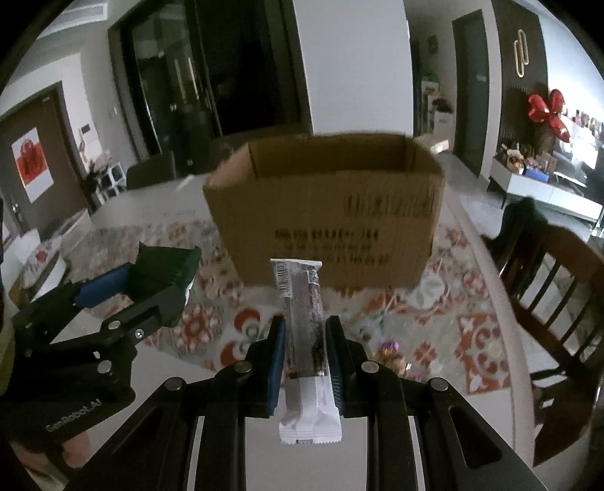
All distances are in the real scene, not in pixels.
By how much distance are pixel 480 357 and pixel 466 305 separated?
71mm

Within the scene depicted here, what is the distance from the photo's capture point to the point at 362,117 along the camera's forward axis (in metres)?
1.123

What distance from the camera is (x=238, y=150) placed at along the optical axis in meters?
0.280

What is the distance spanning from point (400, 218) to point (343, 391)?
0.172 meters

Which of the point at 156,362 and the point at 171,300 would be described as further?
the point at 156,362

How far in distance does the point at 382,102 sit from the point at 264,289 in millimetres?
1273

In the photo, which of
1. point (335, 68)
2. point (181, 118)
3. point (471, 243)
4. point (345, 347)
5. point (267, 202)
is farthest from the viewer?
point (181, 118)

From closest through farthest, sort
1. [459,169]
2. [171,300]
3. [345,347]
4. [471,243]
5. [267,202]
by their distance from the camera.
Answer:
1. [345,347]
2. [171,300]
3. [267,202]
4. [471,243]
5. [459,169]

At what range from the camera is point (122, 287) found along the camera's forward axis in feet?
0.451

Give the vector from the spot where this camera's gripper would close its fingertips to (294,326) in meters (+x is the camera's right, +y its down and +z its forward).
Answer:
(-0.007, -0.003, -0.012)

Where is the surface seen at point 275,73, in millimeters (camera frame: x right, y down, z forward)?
(-194, -1221, 1157)

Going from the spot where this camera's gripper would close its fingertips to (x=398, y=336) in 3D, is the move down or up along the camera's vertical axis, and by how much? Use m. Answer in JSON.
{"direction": "down", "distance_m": 0.045}

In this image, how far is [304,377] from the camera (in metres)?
0.100

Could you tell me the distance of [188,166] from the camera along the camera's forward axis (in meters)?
1.693

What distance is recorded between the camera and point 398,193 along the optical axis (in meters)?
0.181

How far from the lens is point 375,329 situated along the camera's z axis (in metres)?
0.233

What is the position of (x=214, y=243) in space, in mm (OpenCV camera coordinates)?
(-164, -30, 398)

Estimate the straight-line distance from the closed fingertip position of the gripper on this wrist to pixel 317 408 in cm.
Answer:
4.9

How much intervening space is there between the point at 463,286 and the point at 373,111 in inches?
48.02

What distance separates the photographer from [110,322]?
0.224 ft

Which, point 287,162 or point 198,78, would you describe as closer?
point 287,162

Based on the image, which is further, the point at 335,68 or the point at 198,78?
the point at 198,78

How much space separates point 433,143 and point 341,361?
6.530 feet

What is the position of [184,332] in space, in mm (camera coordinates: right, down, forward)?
(-158, 94, 265)

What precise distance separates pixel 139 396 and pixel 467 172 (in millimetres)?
3207

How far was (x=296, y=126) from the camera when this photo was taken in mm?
627

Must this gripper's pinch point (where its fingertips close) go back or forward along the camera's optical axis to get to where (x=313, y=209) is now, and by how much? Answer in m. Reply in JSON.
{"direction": "forward", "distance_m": 0.077}
